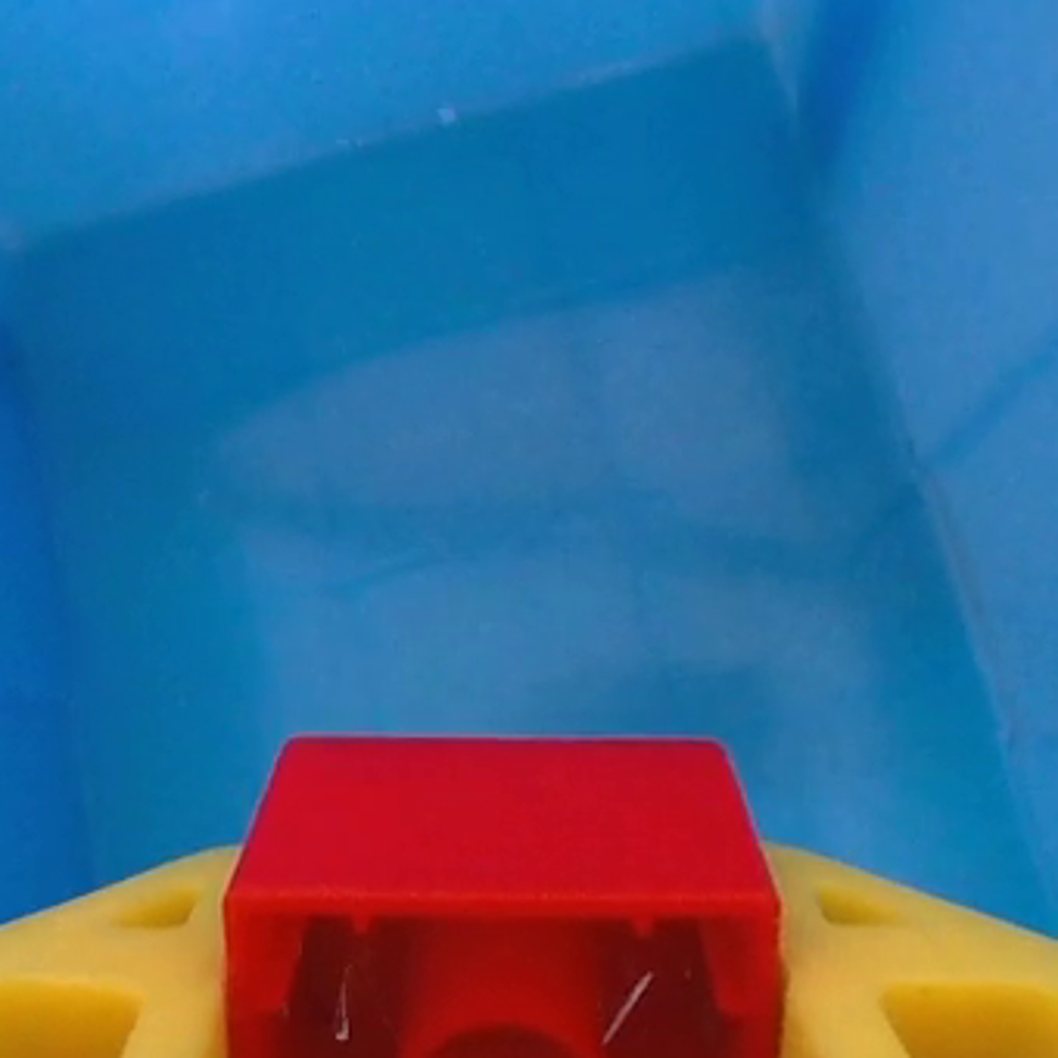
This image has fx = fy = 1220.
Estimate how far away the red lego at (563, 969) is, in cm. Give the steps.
Real size ≈ 3.1 cm
Edges: (228, 969), (782, 969)
Size in pixels = 782 - 228 = 554 px
Depth = focal length · real size / size in pixels = 1220 · 3.1 / 554 = 6.8 cm
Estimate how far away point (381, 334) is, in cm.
18.5
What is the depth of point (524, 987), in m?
0.069
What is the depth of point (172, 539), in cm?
18.1
